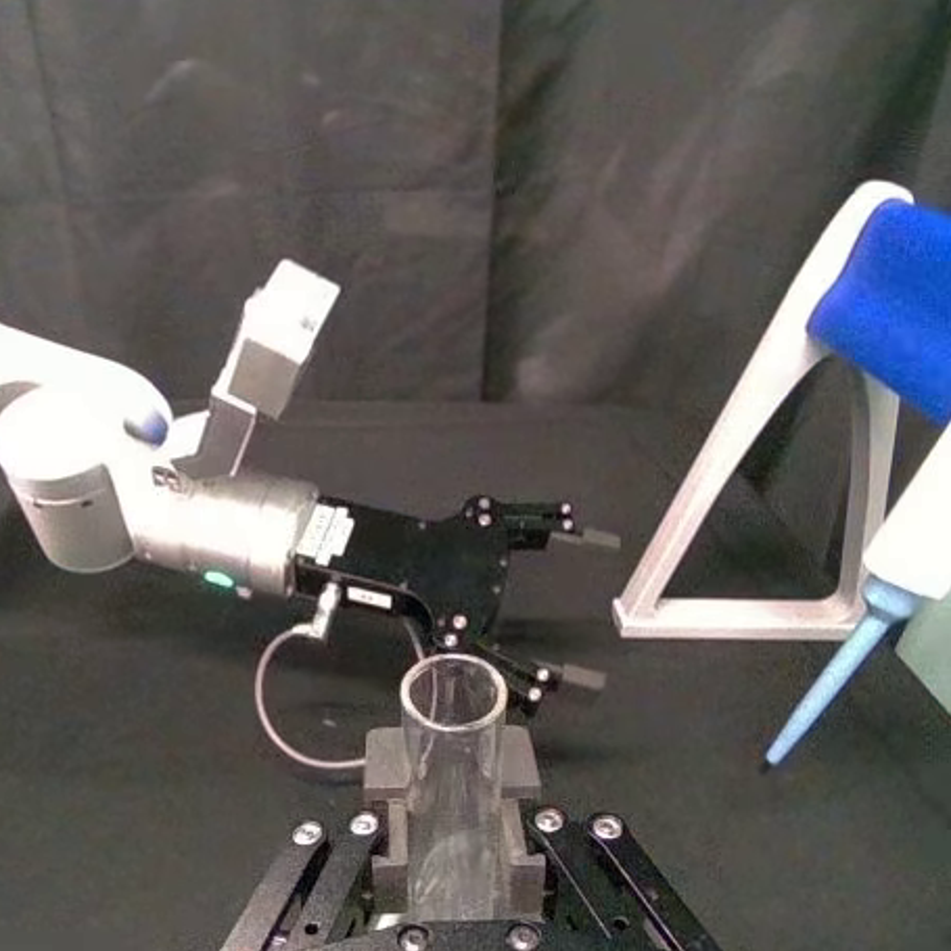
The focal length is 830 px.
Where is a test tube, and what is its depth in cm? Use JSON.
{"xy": [454, 694], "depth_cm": 14.5}
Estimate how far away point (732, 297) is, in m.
0.758
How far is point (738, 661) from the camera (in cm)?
50.7
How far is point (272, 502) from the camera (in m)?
0.384
